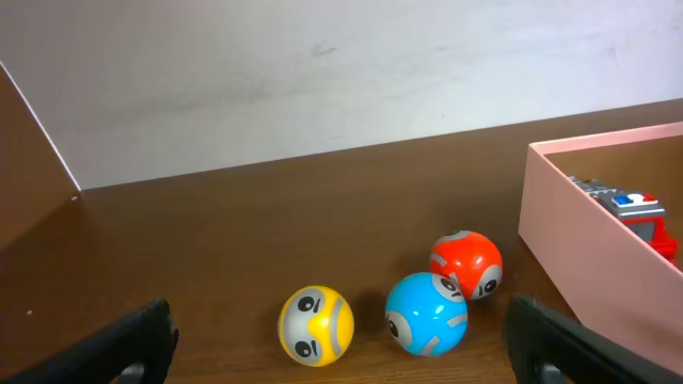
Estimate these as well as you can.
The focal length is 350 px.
the blue ball near (425, 313) sideways correction (cm; count right as positive): +5.6
L/R offset to the orange ball near (465, 259) (cm; use signs: + is right): +9.7
depth to the orange ball near (465, 259) (cm): 27.2
